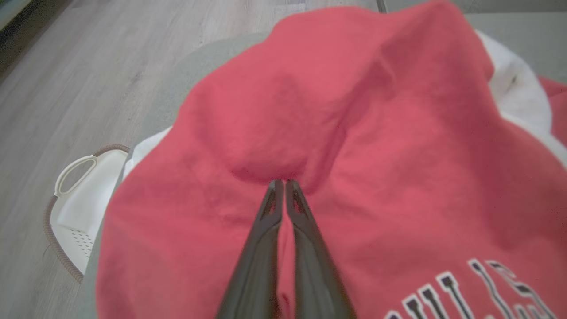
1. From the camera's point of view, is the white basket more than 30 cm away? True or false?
True.
